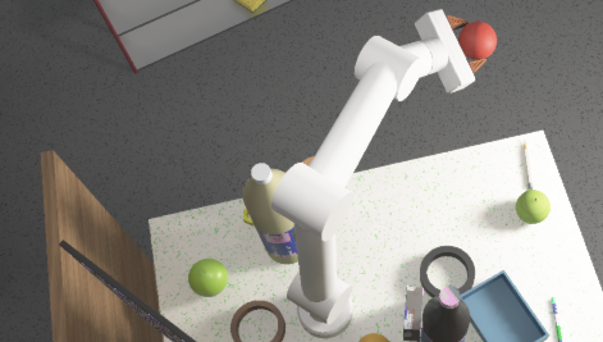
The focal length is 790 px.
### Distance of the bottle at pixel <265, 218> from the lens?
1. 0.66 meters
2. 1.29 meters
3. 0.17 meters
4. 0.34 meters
2

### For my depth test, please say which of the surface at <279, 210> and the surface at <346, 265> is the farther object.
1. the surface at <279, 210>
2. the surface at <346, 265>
2

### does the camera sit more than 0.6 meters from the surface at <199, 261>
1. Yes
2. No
1

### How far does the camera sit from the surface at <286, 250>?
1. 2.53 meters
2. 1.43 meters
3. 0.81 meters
2

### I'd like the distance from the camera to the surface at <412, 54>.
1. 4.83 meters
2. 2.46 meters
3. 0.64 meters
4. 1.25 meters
4

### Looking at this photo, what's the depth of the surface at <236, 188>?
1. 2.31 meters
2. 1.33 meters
1

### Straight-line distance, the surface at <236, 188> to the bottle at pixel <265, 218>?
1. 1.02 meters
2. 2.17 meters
1

